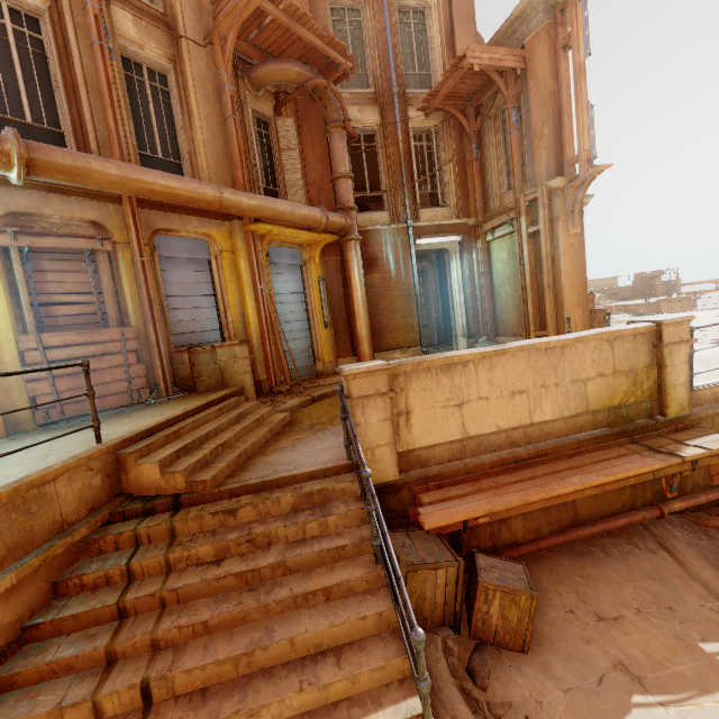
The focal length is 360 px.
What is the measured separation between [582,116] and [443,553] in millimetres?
10171

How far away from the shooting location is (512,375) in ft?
16.2

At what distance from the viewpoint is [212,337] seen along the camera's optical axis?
8.64 m

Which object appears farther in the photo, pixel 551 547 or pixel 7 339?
pixel 7 339

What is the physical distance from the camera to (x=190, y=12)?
27.1ft

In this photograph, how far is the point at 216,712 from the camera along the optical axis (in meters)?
2.73

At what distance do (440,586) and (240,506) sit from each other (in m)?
2.33

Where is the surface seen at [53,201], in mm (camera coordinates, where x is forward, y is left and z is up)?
(6172, 5256, 2710)

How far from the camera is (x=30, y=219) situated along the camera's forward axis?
602cm

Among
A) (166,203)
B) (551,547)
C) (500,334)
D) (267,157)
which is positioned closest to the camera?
(551,547)

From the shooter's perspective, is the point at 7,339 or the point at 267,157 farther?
the point at 267,157

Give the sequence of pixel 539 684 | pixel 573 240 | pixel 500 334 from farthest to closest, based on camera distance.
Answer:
1. pixel 500 334
2. pixel 573 240
3. pixel 539 684

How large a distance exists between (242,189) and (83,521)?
759 cm

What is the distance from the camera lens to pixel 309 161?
36.2ft

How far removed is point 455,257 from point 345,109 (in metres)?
5.76

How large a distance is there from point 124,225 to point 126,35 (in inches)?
160

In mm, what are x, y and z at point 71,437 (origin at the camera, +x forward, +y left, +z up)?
(4918, 3942, -1068)

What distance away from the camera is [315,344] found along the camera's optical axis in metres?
11.2

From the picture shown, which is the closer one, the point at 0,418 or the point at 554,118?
the point at 0,418

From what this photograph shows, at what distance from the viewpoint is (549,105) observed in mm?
9336

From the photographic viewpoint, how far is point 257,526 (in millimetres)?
3949

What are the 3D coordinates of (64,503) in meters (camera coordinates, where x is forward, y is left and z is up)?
(3.65, 3.00, -1.47)

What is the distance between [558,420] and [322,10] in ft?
44.3
